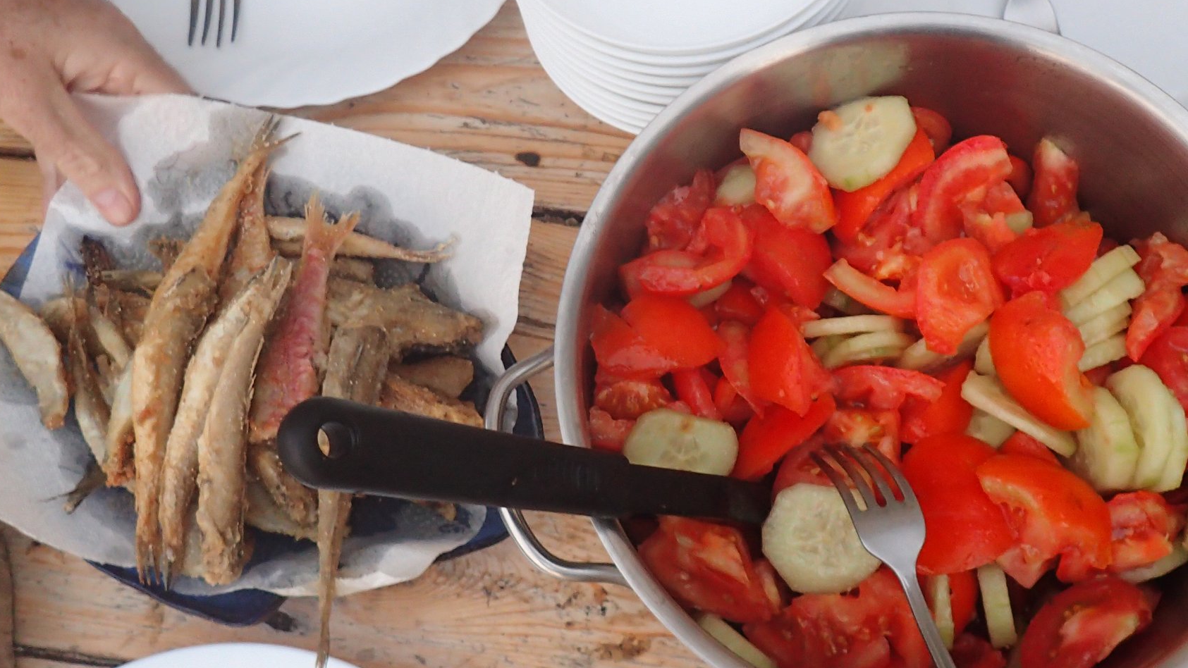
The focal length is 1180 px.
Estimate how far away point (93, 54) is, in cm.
55.4
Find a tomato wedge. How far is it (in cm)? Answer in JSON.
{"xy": [711, 569], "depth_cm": 46.3}
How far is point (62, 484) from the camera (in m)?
0.537
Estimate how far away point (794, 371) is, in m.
0.458
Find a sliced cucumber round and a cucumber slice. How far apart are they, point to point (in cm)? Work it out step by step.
Sliced cucumber round: at (683, 442), depth ≈ 47.0 cm
Cucumber slice: at (1014, 413), depth ≈ 45.8 cm
Gap in the image plane ≈ 12.8 cm
Depth gap = 47.0 - 45.8 = 1.2 cm
Straight-line distance = sqrt(gap in the image plane^2 + depth gap^2) = sqrt(12.8^2 + 1.2^2) = 12.9 cm
